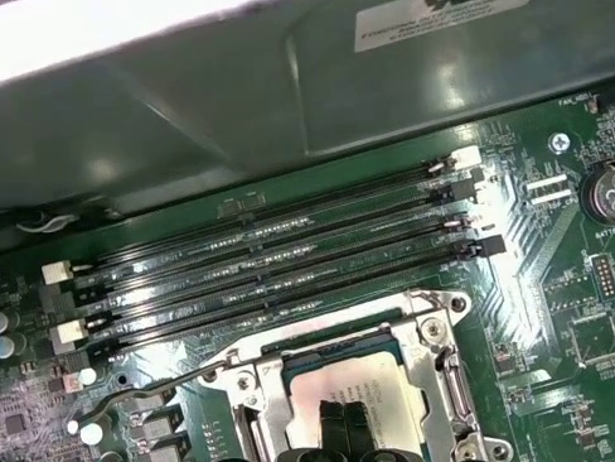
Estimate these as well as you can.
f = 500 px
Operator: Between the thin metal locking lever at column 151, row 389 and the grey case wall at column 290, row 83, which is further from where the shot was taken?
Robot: thin metal locking lever
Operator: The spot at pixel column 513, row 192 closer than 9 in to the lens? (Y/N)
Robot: Y
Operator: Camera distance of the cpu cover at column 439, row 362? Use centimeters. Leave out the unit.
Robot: 17.5
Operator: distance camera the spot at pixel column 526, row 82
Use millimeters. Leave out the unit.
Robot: 153
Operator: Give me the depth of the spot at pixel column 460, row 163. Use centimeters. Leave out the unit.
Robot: 16.5
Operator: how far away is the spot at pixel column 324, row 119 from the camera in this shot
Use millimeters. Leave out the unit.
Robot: 128
